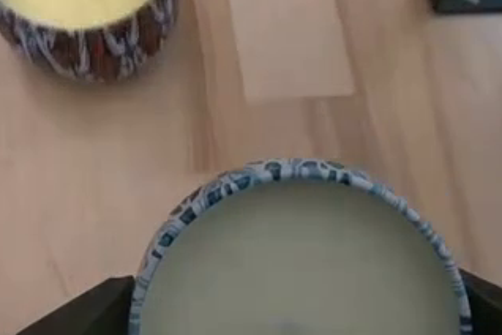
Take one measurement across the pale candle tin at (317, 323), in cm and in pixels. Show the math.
True span ≈ 5.9 cm
Endpoints: (128, 323), (471, 323)
Apparent span = 471 - 128 = 343 px
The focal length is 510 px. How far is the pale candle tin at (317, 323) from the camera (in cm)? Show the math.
Distance = focal length · true span / apparent span = 510 · 5.9 / 343 = 8.8 cm
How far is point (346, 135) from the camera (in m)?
0.186
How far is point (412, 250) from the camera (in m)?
0.090
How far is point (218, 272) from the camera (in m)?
0.091
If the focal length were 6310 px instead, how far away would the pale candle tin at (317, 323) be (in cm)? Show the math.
Distance = focal length · true span / apparent span = 6310 · 5.9 / 343 = 108.5 cm
